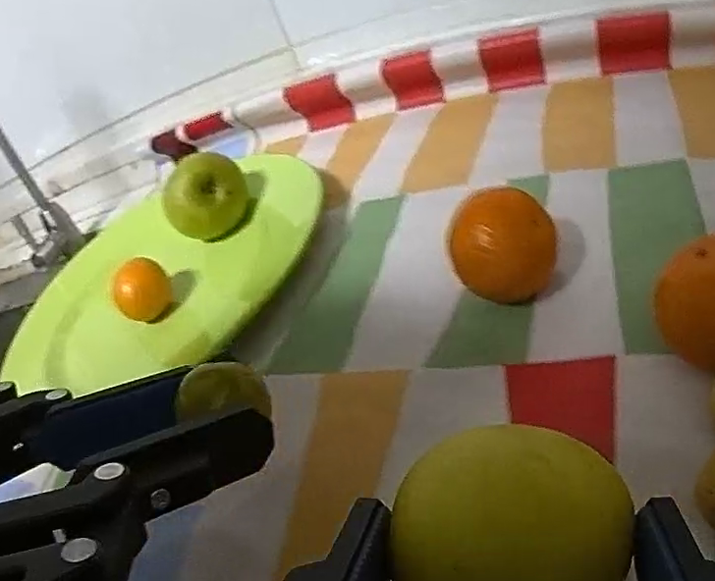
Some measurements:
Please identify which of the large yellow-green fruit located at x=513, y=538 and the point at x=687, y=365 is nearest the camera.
the large yellow-green fruit located at x=513, y=538
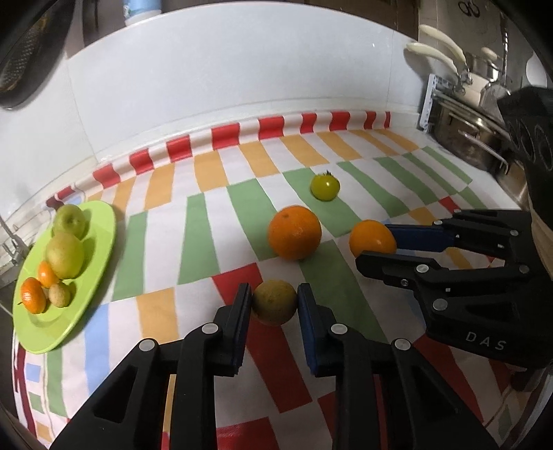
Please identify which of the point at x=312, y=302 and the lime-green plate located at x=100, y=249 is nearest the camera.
the point at x=312, y=302
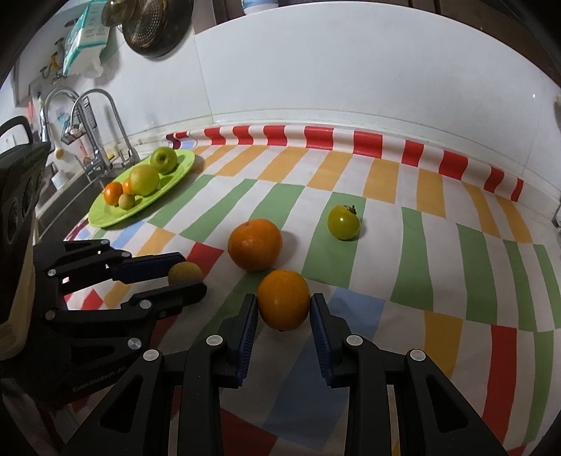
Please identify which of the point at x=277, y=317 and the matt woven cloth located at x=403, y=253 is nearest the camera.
the point at x=277, y=317
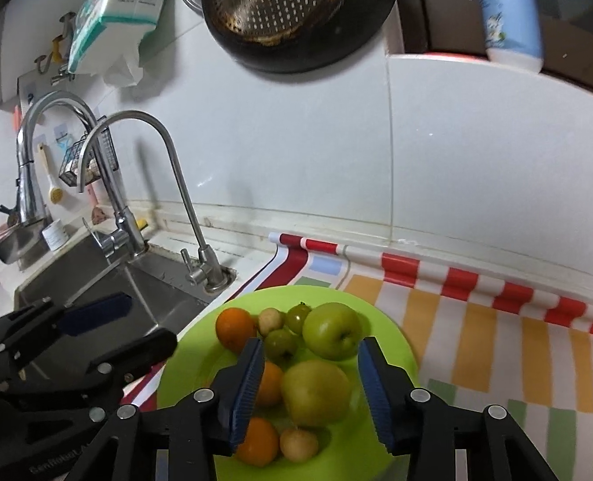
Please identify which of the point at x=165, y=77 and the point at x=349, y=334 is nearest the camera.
the point at x=349, y=334
